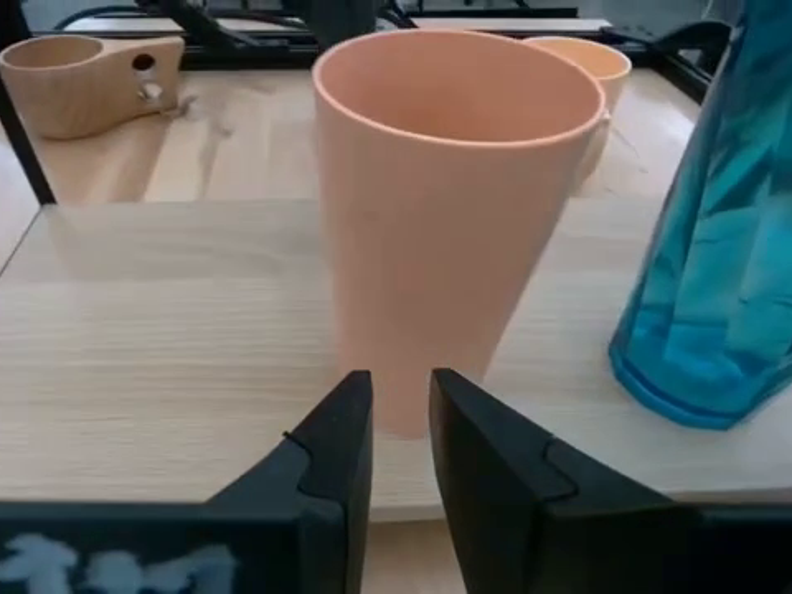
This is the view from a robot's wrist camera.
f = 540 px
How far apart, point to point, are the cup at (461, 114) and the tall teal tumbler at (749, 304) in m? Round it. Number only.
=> 0.11
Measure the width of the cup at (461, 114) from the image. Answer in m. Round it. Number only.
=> 0.06
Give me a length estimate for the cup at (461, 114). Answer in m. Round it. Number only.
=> 0.12
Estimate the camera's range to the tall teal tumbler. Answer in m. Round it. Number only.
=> 0.17
